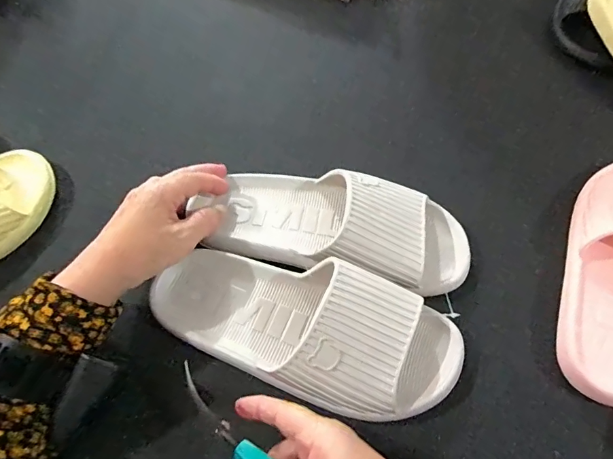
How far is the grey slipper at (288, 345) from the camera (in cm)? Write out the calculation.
Opposite edges: (176, 263), (448, 395)
Physical size across the view ≈ 24.0 cm
Size in pixels = √((448 − 176)² + (395 − 263)²) = 302 px
Focal length ≈ 420 px
Depth = focal length × physical size / size in pixels = 420 × 24.0 / 302 = 33.4 cm
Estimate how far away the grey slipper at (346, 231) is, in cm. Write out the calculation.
Opposite edges: (187, 200), (471, 262)
Physical size across the view ≈ 26.0 cm
Size in pixels = √((471 − 187)² + (262 − 200)²) = 291 px
Depth = focal length × physical size / size in pixels = 420 × 26.0 / 291 = 37.5 cm
